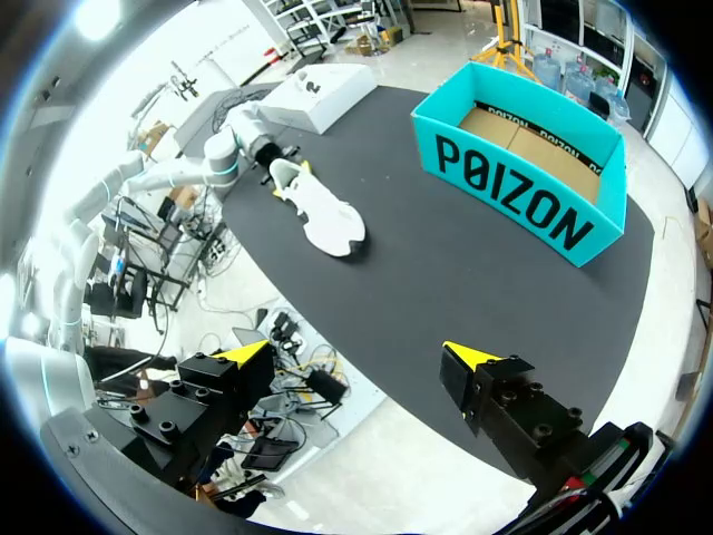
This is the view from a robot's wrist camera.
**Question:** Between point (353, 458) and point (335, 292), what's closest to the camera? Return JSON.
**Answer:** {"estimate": "point (335, 292)"}

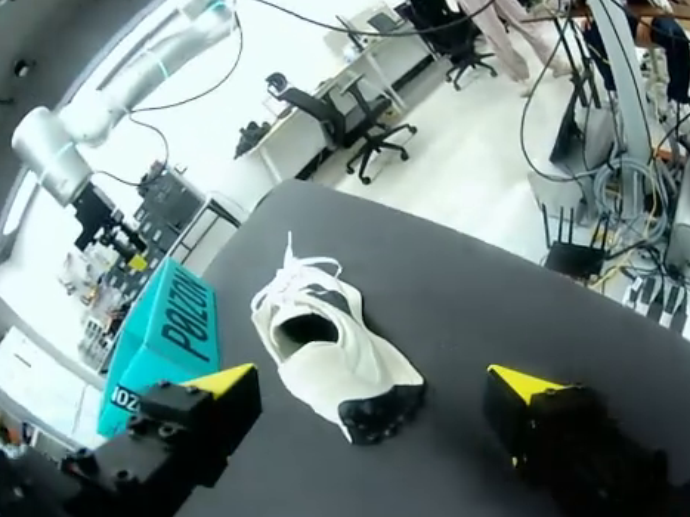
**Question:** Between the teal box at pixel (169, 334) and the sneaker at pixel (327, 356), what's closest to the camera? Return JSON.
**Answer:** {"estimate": "sneaker"}

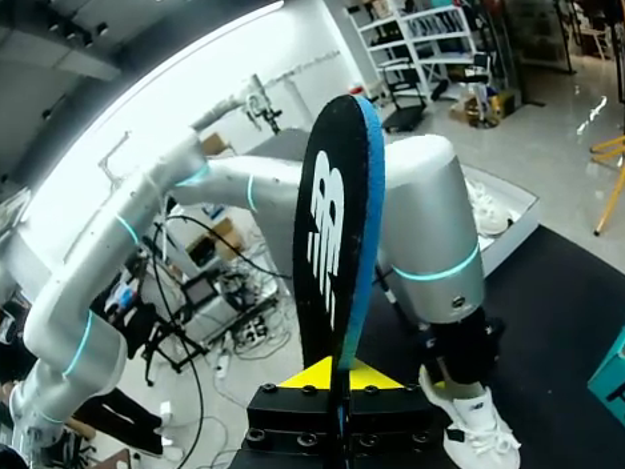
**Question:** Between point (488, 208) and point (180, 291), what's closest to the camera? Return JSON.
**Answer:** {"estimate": "point (488, 208)"}

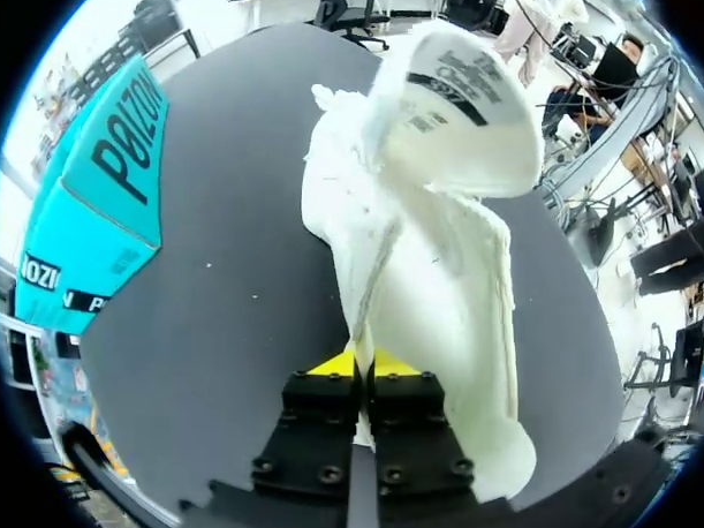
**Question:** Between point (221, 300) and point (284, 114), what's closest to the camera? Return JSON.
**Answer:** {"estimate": "point (221, 300)"}

